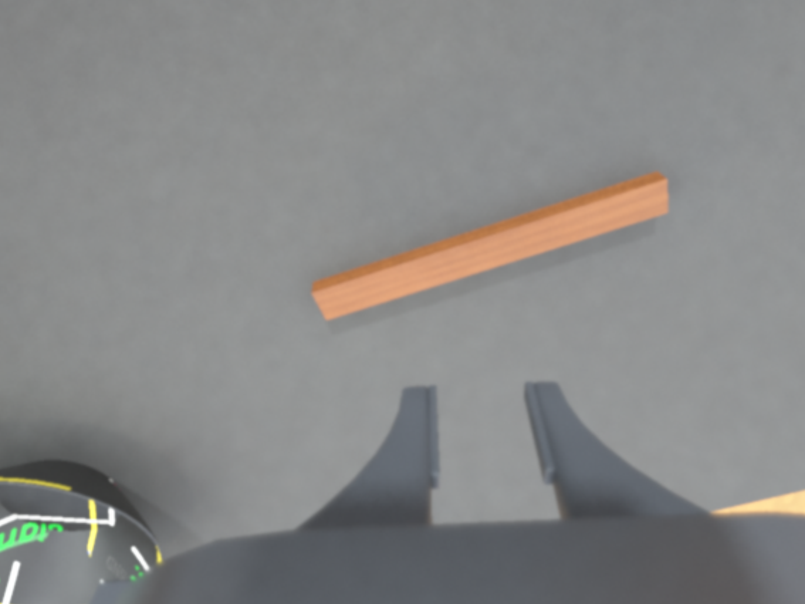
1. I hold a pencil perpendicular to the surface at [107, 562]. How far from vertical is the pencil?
roughly 48 deg
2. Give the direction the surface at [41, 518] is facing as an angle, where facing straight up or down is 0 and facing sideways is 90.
roughly 0 deg
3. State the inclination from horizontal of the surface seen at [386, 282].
roughly 0 deg
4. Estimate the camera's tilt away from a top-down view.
roughly 35 deg
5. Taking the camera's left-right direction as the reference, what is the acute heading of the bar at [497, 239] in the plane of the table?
roughly 19 deg
